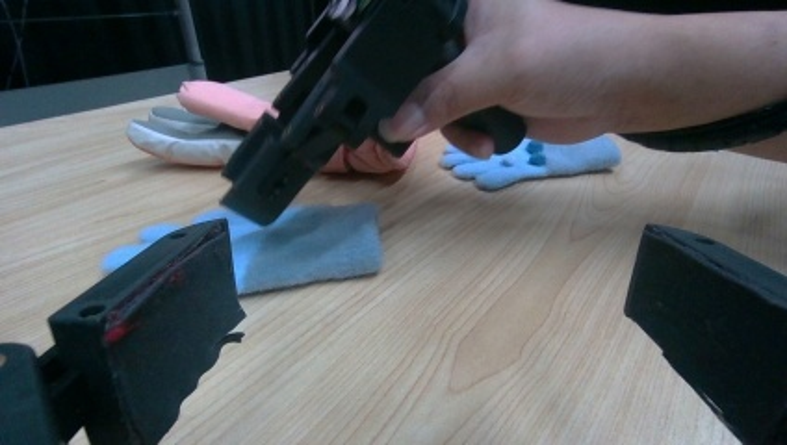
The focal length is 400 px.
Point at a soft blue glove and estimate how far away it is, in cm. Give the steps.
Position in the image: (539, 160)
Endpoints: (452, 169), (620, 156)
Size in the image = √((620 - 452)² + (169 - 156)²) = 169 px
Actual size ≈ 13.0 cm
Depth = focal length · actual size / size in the image = 400 · 13.0 / 169 = 30.8 cm
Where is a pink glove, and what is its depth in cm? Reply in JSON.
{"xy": [212, 99], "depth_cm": 27.6}
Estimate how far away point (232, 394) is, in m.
0.143
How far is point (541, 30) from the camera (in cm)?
16.1
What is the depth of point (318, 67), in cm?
18.3
